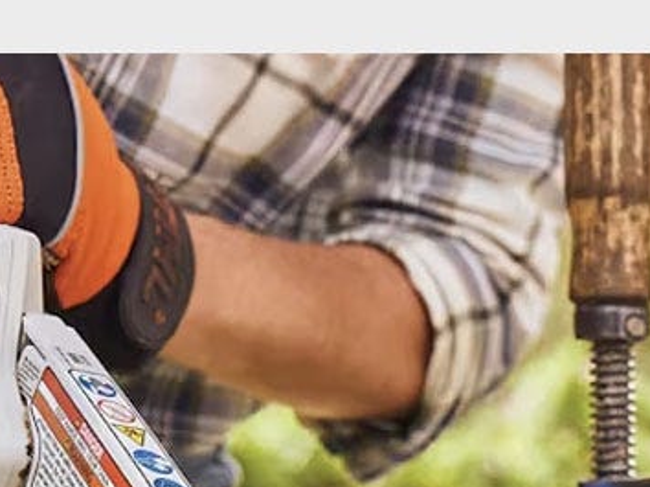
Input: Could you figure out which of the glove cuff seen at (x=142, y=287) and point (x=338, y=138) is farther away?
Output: point (x=338, y=138)
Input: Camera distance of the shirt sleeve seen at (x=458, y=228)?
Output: 4.5 feet
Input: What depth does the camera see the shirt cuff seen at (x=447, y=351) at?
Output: 4.5 feet
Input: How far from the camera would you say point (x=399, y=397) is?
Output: 4.6 feet
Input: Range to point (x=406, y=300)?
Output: 4.5 feet
